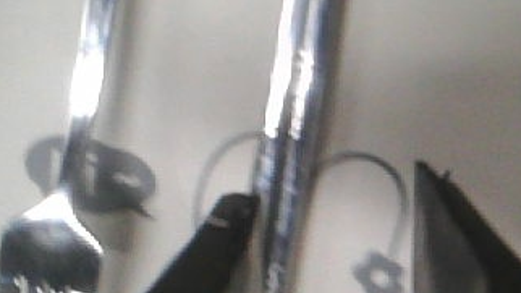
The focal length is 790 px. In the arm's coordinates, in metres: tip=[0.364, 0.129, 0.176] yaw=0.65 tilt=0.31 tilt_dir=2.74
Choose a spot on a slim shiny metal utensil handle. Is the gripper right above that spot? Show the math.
Slim shiny metal utensil handle: pixel (311, 8)
Where the gripper would land: (386, 153)
Offset right in the picture ~ -0.016 m
Offset up in the picture ~ 0.032 m
Picture right, in the arm's axes = (cos(yaw), sin(yaw)) = (cos(0.65), sin(0.65)) = (0.796, 0.605)
Picture up, in the arm's axes = (-sin(yaw), cos(yaw)) = (-0.605, 0.796)
Move = offset right * picture right + offset up * picture up = -0.016 * (0.796, 0.605) + 0.032 * (-0.605, 0.796) = (-0.032, 0.016) m
Target = tip + move = (0.364, 0.129) + (-0.032, 0.016) = (0.332, 0.145) m
Length of the move = sqrt((-0.032)**2 + 0.016**2) = 0.036 m
Lined up (within 0.02 m)? 0.036 >= 0.02, so no
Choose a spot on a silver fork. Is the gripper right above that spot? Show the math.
Silver fork: pixel (49, 256)
Where the gripper would land: (386, 153)
Offset right in the picture ~ -0.076 m
Offset up in the picture ~ -0.023 m
Picture right, in the arm's axes = (cos(yaw), sin(yaw)) = (cos(0.65), sin(0.65)) = (0.796, 0.605)
Picture up, in the arm's axes = (-sin(yaw), cos(yaw)) = (-0.605, 0.796)
Move = offset right * picture right + offset up * picture up = -0.076 * (0.796, 0.605) + (-0.023) * (-0.605, 0.796) = (-0.047, -0.064) m
Target = tip + move = (0.364, 0.129) + (-0.047, -0.064) = (0.317, 0.065) m
Length of the move = sqrt((-0.047)**2 + (-0.064)**2) = 0.079 m
Lined up (within 0.02 m)? 0.079 >= 0.02, so no
